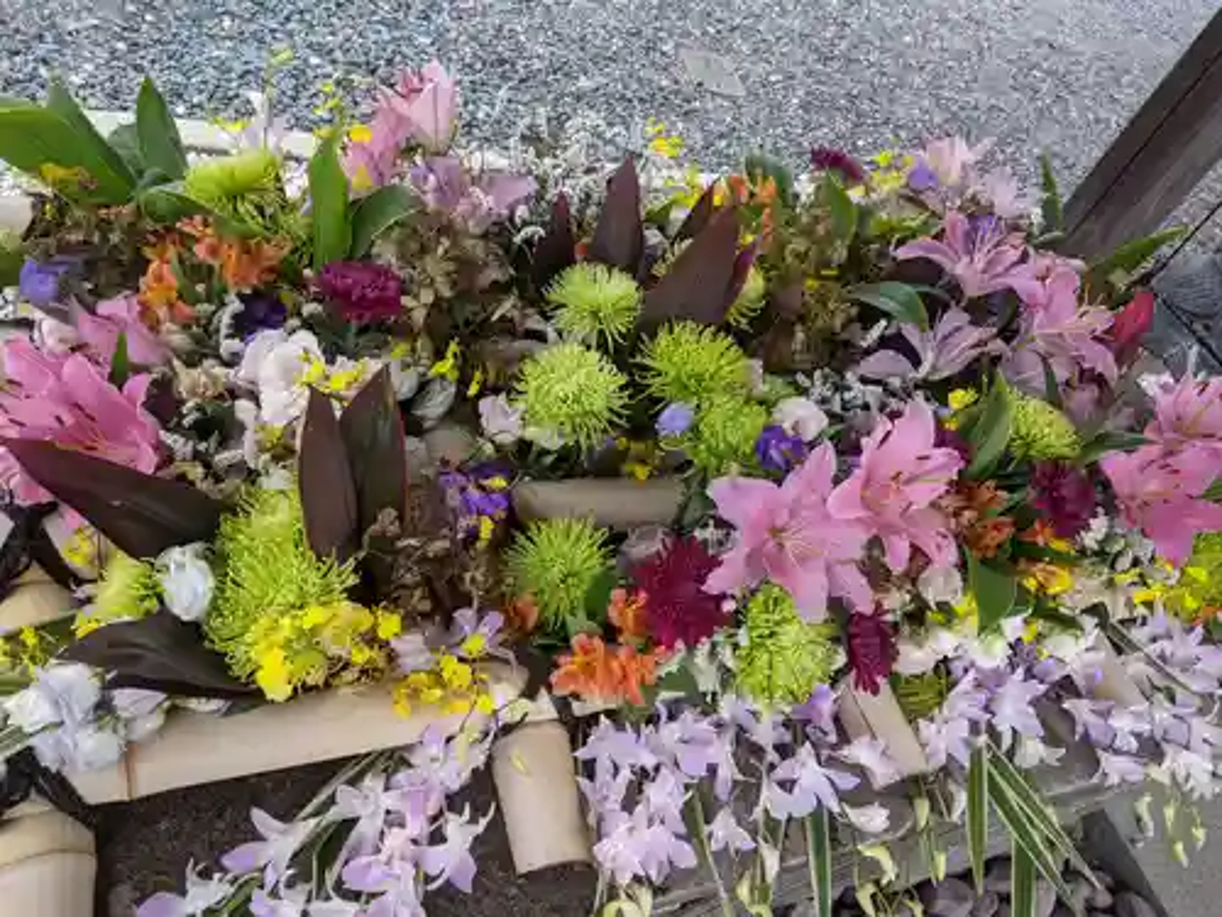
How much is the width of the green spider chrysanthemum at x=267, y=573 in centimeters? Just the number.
8.5
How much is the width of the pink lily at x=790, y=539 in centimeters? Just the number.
12.9
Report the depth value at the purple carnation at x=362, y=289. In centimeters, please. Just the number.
116.4
